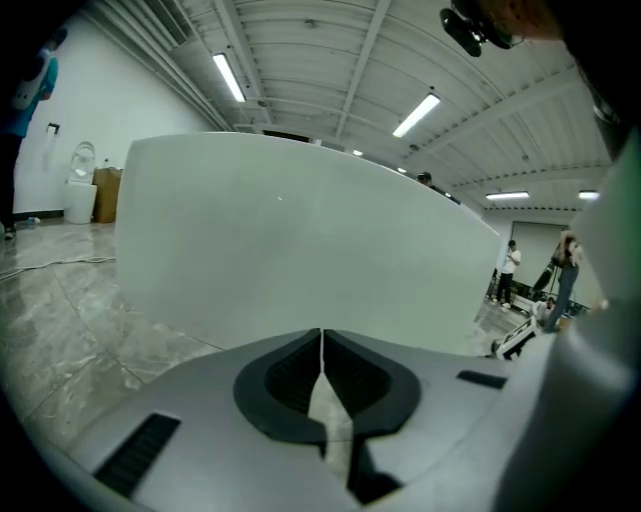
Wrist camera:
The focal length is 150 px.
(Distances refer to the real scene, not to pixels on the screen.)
Give an estimate of the distance between pixel (x=299, y=297) and pixel (x=316, y=241). Reply in plain English.
About 13.4cm.
Could you estimate how far pixel (x=304, y=199) is from the camera? Reply in plain English.
About 29.4cm from the camera.
Depth check: which is nearer the camera, pixel (x=353, y=267) or pixel (x=281, y=182)? Reply in plain English.
That's pixel (x=281, y=182).
Give the depth of pixel (x=316, y=241) relative to the camera. Reply in plain English.
It's about 31.3cm away.
How far is pixel (x=184, y=254) from me, looking through this camera? Reply in plain English.
Maybe 30.0cm.
